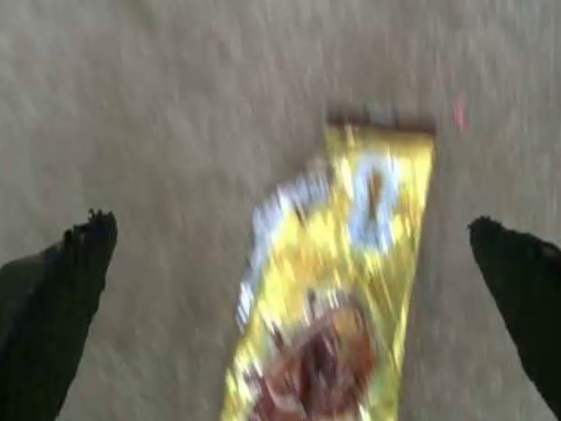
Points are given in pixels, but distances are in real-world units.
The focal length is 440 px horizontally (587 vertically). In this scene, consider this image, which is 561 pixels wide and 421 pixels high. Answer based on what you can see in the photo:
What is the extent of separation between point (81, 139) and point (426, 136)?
17.2 centimetres

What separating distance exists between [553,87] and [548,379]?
180mm

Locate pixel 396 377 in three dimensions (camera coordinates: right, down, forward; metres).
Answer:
(0.051, 0.055, 0.194)

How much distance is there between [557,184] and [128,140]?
214 mm

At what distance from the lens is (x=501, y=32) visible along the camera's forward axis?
244mm

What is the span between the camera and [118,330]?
0.636ft

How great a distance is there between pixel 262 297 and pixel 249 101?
0.077m

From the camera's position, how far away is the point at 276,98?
0.226m

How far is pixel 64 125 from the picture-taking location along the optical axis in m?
0.214

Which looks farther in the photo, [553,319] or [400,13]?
[400,13]

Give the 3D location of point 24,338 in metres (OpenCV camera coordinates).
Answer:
(-0.046, 0.017, 0.076)

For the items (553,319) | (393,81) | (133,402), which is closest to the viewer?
(553,319)

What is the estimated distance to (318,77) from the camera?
0.230 metres

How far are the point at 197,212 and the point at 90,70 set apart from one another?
8.0 cm

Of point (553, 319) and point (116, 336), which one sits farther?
point (116, 336)

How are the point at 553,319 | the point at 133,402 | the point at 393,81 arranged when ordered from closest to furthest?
1. the point at 553,319
2. the point at 133,402
3. the point at 393,81

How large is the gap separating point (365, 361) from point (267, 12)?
0.143m

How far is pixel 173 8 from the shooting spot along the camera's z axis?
23.3 cm

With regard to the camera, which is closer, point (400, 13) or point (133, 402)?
point (133, 402)

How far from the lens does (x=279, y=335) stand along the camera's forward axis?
7.53 inches

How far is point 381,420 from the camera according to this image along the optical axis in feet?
0.619

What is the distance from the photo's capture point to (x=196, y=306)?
0.199m

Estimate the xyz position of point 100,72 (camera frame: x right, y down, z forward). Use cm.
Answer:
(-9.2, -5.3, 22.2)
